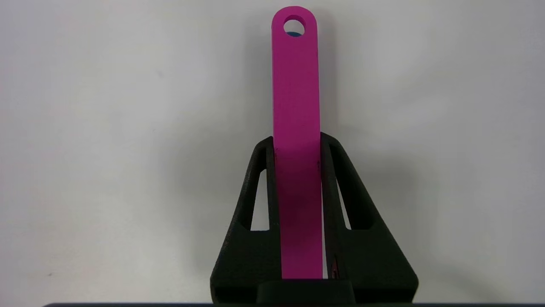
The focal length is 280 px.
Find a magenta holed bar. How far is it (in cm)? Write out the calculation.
Location: (295, 107)
Opposite edges: (273, 142), (319, 141)
Apparent span = √((319 − 273)² + (142 − 141)²) = 46 px
Real span ≈ 2.0 cm
Distance from the camera = focal length × real span ÷ apparent span = 280 × 2.0 ÷ 46 = 12.2 cm
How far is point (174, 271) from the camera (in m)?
0.135
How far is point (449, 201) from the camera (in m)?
0.131
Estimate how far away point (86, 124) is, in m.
0.143
